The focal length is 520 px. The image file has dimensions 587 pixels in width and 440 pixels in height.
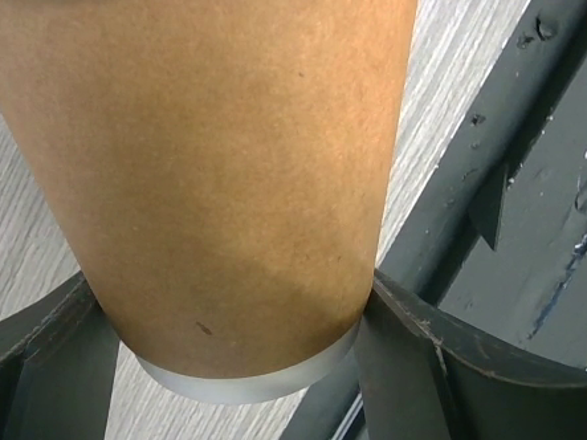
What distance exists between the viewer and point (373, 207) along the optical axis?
97 mm

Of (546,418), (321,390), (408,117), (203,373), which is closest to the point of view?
(546,418)

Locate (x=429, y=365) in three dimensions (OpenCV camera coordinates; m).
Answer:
(0.022, 0.023, 0.087)

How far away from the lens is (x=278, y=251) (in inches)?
3.24

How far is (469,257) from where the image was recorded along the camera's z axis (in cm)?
28.7

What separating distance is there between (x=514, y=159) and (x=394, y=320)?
0.694ft

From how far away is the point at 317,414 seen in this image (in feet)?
0.96

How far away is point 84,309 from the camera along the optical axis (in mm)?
105

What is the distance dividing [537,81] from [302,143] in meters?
0.26

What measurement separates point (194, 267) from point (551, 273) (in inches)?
10.64

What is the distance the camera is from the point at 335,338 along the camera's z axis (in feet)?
0.36

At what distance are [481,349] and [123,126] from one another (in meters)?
0.07

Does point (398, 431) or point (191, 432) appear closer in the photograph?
point (398, 431)

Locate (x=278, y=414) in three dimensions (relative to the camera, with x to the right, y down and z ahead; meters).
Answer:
(-0.008, 0.104, 0.281)

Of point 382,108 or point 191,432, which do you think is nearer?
point 382,108

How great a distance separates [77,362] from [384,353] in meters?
0.06

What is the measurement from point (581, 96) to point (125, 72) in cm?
28.5

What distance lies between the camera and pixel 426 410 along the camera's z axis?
0.09m

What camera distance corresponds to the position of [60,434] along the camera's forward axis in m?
0.09

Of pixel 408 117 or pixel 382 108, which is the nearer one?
pixel 382 108

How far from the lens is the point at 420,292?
0.975 ft

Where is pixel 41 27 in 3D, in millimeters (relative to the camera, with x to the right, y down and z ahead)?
(-29, -22, 56)

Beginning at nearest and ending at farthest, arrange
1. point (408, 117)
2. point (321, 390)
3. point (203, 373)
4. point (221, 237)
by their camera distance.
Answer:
point (221, 237), point (203, 373), point (408, 117), point (321, 390)
